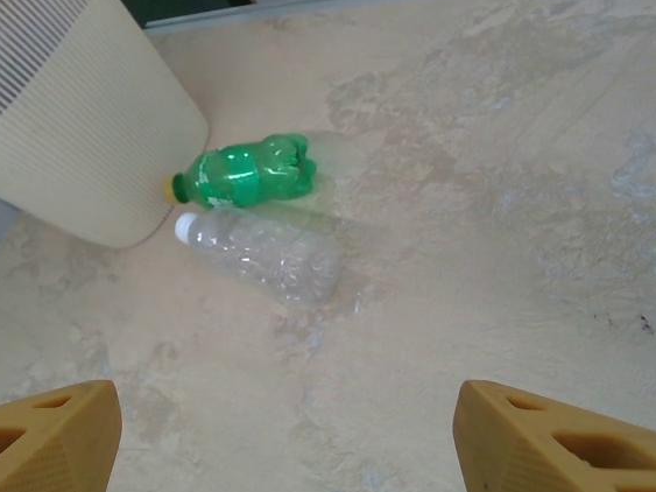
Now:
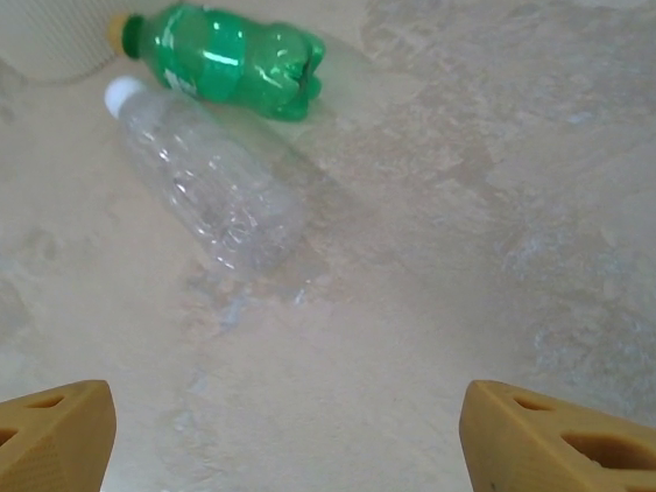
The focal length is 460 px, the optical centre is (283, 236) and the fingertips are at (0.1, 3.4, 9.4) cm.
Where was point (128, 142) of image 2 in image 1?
[200, 250]
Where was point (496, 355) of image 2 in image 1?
[515, 282]
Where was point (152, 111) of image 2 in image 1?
[208, 225]
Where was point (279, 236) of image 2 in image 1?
[323, 267]
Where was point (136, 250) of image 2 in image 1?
[231, 325]
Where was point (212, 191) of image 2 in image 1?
[266, 253]
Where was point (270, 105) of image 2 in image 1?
[286, 190]
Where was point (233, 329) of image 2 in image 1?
[319, 349]
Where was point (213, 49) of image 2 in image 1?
[234, 171]
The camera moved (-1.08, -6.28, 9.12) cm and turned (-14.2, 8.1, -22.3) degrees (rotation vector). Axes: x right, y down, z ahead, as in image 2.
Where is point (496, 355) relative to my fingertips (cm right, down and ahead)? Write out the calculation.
Match in image 1: (515, 282)
Lens distortion: small
Corrected for the turn = (515, 282) rotated by (14.2, -8.1, 22.3) degrees = (426, 238)
Shift in y = 238 − 355 = -117 px
Pixels from centre = 238 − 236 = 2 px
Depth = (focal length × move down − pixels from centre × move ahead) ÷ shift = (460 × (-6.28) − 2 × 9.12) ÷ (-117) = (-2888.8 − 18.24) ÷ (-117) = -2907.04 ÷ (-117) = 24.8 cm
Right of the camera = (x − centre x) × depth ÷ focal length = (496 − 283) × 24.8 ÷ 460 = 11.5 cm
Down from the camera = (y − centre y) × depth ÷ focal length = (355 − 236) × 24.8 ÷ 460 = 6.4 cm
From the fingertips = (right, down, depth) − fingertips = (11.5, 6.4, 24.8) − (0.1, 3.4, 9.4) = (11.4, 3.0, 15.4) cm
Is that point where the fingertips would close? no
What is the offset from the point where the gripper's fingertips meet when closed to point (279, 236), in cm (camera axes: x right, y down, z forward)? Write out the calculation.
Match in image 1: (323, 267)
Lens distortion: small
Corrected for the turn = (323, 267) rotated by (14.2, -8.1, 22.3) degrees = (267, 155)
Shift in y = 155 − 236 = -81 px
Pixels from centre = 155 − 236 = -81 px
Depth = (focal length × move down − pixels from centre × move ahead) ÷ shift = (460 × (-6.28) − (-81) × 9.12) ÷ (-81) = (-2888.8 − (-738.72)) ÷ (-81) = -2150.08 ÷ (-81) = 26.5 cm
Right of the camera = (x − centre x) × depth ÷ focal length = (279 − 283) × 26.5 ÷ 460 = -0.2 cm
Down from the camera = (y − centre y) × depth ÷ focal length = (236 − 236) × 26.5 ÷ 460 = 0.0 cm
From the fingertips = (right, down, depth) − fingertips = (-0.2, 0.0, 26.5) − (0.1, 3.4, 9.4) = (-0.3, -3.4, 17.1) cm
Is that point where the fingertips would close? no
